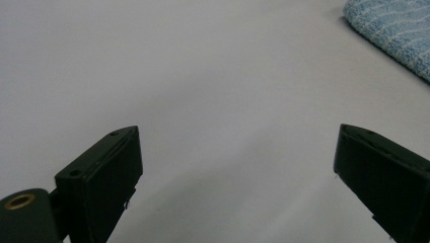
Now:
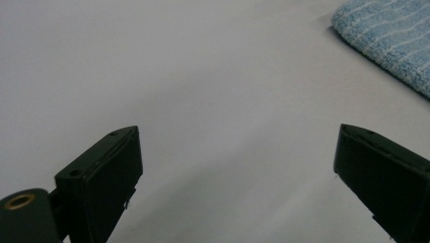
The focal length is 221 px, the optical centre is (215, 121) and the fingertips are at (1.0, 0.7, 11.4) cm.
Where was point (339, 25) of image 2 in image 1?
[349, 14]
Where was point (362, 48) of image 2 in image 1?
[369, 35]
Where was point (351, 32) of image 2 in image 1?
[360, 21]
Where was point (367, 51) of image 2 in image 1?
[374, 38]
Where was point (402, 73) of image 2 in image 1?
[405, 58]
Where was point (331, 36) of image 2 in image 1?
[341, 25]
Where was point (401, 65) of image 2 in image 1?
[404, 51]
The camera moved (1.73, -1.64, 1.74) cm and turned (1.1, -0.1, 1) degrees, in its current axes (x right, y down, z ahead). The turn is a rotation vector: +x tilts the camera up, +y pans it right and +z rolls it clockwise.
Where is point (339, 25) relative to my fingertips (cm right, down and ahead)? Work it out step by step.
In image 1: (349, 14)
Lens distortion: small
Without the rotation = (349, 14) rotated by (-1.1, 0.1, -1) degrees = (346, 17)
Disparity in y = 17 − 25 = -8 px, too small to triangulate
Depth by eye ≈ 22.5 cm
Right of the camera ≈ 12.8 cm
Down from the camera ≈ -10.0 cm
Offset = (right, down, depth) − fingertips = (12.8, -10.0, 22.5) − (1.0, 0.7, 11.4) = (11.8, -10.7, 11.1) cm
If I closed now, would that point be between the fingertips? no
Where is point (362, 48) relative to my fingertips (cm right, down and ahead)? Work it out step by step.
In image 1: (369, 35)
Lens distortion: small, but the shift is too small to rely on once the turn is undone
Depth by eye ≈ 21.4 cm
Right of the camera ≈ 14.4 cm
Down from the camera ≈ -7.2 cm
Offset = (right, down, depth) − fingertips = (14.4, -7.2, 21.4) − (1.0, 0.7, 11.4) = (13.4, -7.9, 10.0) cm
If I closed now, would that point be between the fingertips? no
